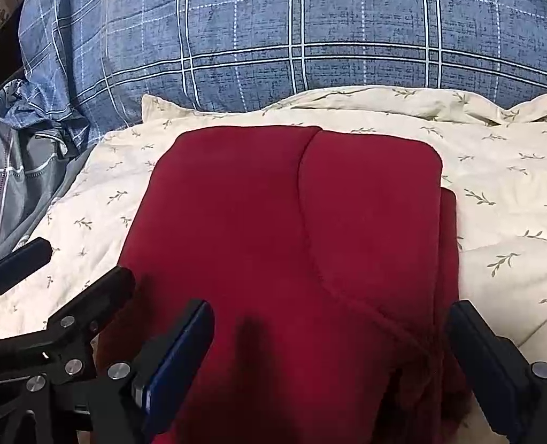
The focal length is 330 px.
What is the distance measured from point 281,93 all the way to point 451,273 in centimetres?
30.4

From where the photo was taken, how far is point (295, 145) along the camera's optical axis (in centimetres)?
20.7

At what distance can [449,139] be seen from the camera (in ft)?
0.94

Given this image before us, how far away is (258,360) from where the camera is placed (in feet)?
0.42

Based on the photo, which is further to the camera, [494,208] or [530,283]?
[494,208]

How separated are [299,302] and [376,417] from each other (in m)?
0.06

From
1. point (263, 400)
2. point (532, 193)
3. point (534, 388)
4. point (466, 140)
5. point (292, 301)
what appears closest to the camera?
point (534, 388)

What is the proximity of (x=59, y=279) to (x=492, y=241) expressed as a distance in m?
0.36

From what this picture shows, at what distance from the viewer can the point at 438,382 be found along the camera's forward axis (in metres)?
0.10

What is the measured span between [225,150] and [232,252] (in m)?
0.09

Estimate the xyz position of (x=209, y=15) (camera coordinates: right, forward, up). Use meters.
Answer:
(-0.092, 0.354, 0.259)

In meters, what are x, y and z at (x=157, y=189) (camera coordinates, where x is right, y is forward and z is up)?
(-0.082, 0.220, 0.022)

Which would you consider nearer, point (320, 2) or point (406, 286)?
point (406, 286)

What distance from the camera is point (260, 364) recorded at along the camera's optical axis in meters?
0.13

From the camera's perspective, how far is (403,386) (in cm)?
10.7

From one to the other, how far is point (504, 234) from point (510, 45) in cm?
23.4

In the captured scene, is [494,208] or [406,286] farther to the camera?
[494,208]

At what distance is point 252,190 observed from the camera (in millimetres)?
191

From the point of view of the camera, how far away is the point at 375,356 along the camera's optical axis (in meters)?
0.12

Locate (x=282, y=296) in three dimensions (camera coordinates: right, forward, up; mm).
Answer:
(3, 144, -33)

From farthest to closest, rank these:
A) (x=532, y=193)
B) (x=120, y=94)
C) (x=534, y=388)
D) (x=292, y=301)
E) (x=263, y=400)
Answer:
1. (x=120, y=94)
2. (x=532, y=193)
3. (x=292, y=301)
4. (x=263, y=400)
5. (x=534, y=388)

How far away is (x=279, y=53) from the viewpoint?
34.9 centimetres

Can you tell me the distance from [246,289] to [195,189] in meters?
0.08
